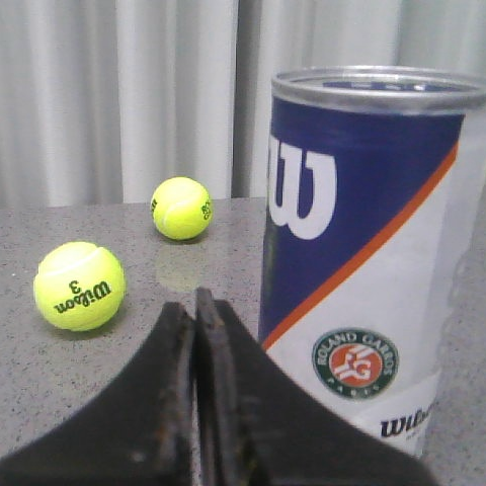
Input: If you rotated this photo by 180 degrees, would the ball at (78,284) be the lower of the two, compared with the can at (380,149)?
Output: No.
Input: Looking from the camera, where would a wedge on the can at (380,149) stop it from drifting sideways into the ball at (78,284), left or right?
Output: Left.
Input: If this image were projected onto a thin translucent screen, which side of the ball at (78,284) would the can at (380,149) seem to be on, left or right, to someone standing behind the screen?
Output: Left.
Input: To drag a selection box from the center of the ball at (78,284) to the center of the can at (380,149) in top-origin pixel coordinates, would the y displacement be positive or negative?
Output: Negative.
